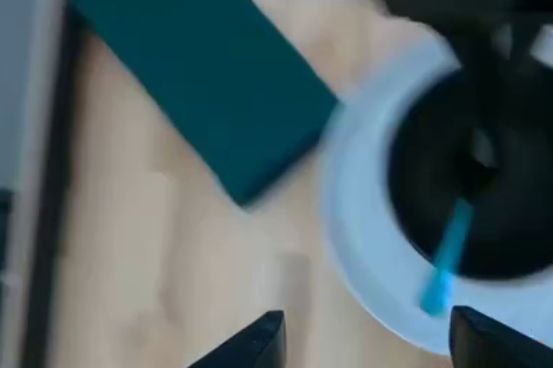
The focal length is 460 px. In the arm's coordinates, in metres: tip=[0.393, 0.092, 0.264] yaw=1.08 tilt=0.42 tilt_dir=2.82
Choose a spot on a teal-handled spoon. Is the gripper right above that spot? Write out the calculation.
Teal-handled spoon: pixel (454, 231)
Going straight down, the gripper lands at: (360, 296)
Error right in the image ≈ 0.068 m
Error up in the image ≈ 0.047 m
Image right, in the arm's axes = (cos(yaw), sin(yaw)) = (cos(1.08), sin(1.08)) = (0.471, 0.882)
Image up, in the arm's axes = (-sin(yaw), cos(yaw)) = (-0.882, 0.471)
Move = error right × image right + error up × image up = 0.068 × (0.471, 0.882) + 0.047 × (-0.882, 0.471) = (-0.009, 0.082) m
Target = tip + move = (0.393, 0.092) + (-0.009, 0.082) = (0.384, 0.174) m
Distance to move = √((-0.009)² + 0.082²) = 0.082 m
Lined up (within 0.02 m)? 0.082 ≥ 0.02, so no
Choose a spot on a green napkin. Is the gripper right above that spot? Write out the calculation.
Green napkin: pixel (230, 81)
Going straight down, the gripper lands at: (360, 296)
Error right in the image ≈ -0.107 m
Error up in the image ≈ 0.177 m
Image right, in the arm's axes = (cos(yaw), sin(yaw)) = (cos(1.08), sin(1.08)) = (0.471, 0.882)
Image up, in the arm's axes = (-sin(yaw), cos(yaw)) = (-0.882, 0.471)
Move = error right × image right + error up × image up = -0.107 × (0.471, 0.882) + 0.177 × (-0.882, 0.471) = (-0.207, -0.011) m
Target = tip + move = (0.393, 0.092) + (-0.207, -0.011) = (0.186, 0.081) m
Distance to move = √((-0.207)² + (-0.011)²) = 0.207 m
Lined up (within 0.02 m)? 0.207 ≥ 0.02, so no
